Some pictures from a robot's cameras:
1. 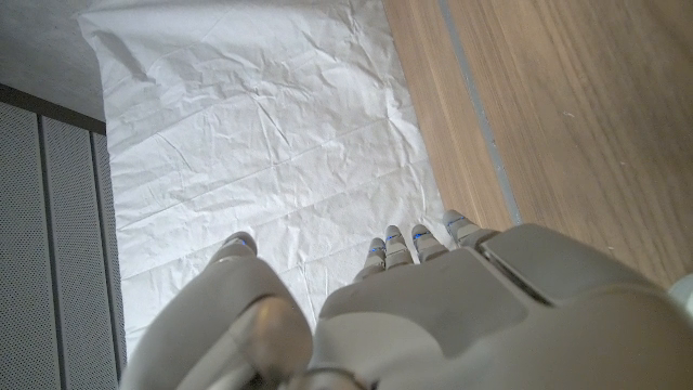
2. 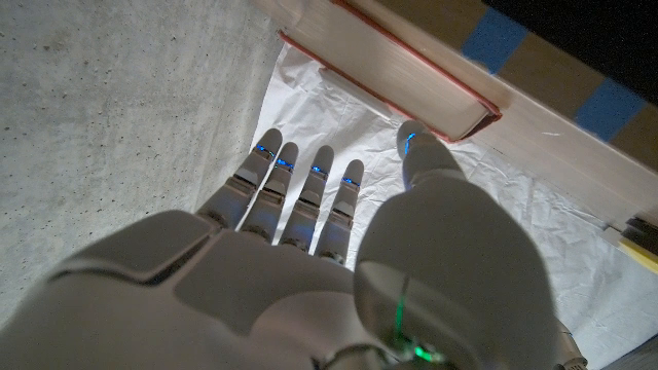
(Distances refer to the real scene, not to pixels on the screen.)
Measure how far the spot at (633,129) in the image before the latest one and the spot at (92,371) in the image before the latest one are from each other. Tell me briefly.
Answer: Looks like 175.9 cm.
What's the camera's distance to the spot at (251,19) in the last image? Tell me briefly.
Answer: 67.1 cm or so.
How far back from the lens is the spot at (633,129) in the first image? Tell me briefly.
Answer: I'd say 12.2 cm.
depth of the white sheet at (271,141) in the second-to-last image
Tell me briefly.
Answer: About 59.8 cm.
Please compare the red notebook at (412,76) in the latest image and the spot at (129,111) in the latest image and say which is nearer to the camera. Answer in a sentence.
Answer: That would be the red notebook at (412,76) in the latest image.
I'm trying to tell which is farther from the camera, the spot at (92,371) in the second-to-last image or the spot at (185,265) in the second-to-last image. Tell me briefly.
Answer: I think the spot at (92,371) in the second-to-last image.
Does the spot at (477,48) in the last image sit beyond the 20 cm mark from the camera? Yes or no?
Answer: no
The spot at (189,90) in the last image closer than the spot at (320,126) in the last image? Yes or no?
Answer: yes
